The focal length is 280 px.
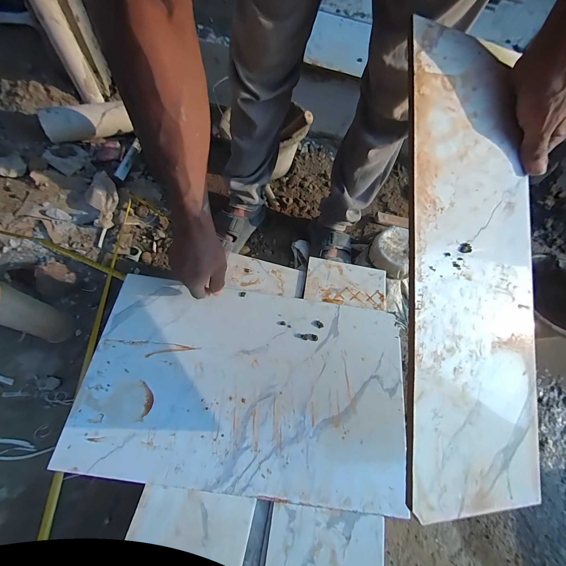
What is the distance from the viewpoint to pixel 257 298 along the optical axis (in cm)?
50.3

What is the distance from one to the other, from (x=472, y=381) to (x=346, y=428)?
0.215 metres

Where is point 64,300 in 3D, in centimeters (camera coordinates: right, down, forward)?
(-51.3, 4.1, 65.7)

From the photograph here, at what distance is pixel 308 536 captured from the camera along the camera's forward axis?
1.229ft

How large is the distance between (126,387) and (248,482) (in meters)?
0.226

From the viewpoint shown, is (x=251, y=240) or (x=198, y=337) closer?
(x=198, y=337)

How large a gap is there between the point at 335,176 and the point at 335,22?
2.019 ft

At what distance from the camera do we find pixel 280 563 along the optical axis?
0.360 meters

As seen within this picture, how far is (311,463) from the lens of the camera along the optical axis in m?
0.401

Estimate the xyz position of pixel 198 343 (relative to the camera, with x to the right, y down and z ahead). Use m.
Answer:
(-0.141, 0.100, 0.463)

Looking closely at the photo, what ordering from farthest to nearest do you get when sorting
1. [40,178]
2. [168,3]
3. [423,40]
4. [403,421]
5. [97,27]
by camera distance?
[40,178] > [97,27] > [403,421] > [423,40] > [168,3]

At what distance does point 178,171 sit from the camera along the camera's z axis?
32.8 centimetres

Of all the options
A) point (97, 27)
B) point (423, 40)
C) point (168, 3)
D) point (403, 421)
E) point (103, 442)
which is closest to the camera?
point (168, 3)

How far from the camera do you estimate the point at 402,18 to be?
40.5cm

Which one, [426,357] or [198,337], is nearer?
[426,357]

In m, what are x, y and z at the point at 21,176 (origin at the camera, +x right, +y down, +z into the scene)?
(-0.760, -0.308, 0.812)

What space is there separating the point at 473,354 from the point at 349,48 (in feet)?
3.496

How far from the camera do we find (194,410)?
417mm

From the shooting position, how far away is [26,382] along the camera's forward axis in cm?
59.1

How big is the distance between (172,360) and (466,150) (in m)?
0.475

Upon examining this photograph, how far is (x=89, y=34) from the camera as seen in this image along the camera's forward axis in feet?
2.539

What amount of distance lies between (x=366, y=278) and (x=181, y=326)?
0.352m

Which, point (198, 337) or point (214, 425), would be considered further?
point (198, 337)
